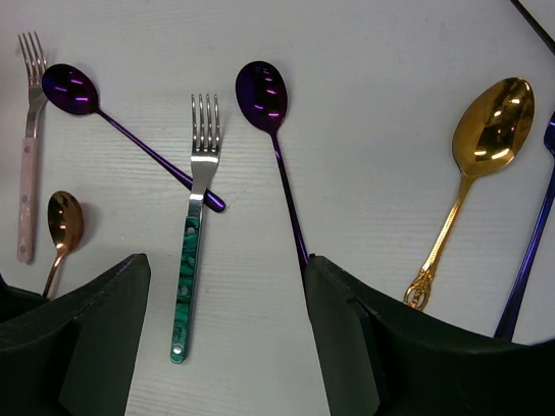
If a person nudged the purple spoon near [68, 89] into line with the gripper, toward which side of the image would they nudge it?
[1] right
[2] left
1
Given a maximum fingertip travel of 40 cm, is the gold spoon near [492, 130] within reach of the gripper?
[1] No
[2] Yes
2
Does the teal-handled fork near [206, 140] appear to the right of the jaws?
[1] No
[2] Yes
1
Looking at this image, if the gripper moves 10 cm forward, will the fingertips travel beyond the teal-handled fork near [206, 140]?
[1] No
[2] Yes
1
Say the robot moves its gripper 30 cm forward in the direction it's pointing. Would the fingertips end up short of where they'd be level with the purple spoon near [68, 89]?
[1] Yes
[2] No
2
